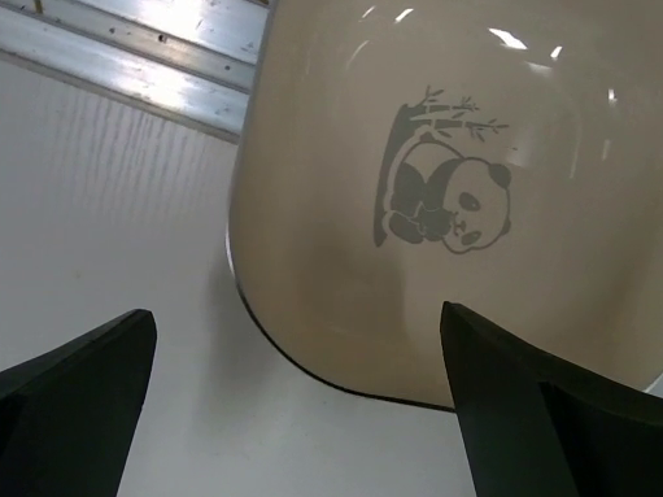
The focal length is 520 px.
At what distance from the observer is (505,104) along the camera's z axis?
17.5 cm

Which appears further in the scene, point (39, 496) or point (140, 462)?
point (140, 462)

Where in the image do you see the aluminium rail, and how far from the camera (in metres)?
(92, 17), 0.166 metres

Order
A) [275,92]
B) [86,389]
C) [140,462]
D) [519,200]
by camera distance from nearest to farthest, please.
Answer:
[86,389], [275,92], [519,200], [140,462]

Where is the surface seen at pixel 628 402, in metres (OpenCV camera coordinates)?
(0.044, 0.023, 0.077)

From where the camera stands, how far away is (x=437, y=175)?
0.18 metres

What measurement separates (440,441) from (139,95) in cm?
17.3

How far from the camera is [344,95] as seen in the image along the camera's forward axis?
0.17 metres

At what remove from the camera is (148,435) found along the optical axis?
203 millimetres

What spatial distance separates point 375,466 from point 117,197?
145 millimetres

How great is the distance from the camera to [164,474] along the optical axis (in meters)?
0.21

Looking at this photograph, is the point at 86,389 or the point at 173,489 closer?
the point at 86,389

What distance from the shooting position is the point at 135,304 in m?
0.19

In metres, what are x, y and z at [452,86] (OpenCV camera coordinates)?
(0.040, -0.054, 0.173)

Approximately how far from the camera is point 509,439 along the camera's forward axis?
0.323 feet

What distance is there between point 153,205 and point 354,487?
13.9cm

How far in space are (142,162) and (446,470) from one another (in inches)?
6.64

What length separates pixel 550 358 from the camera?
10.1cm
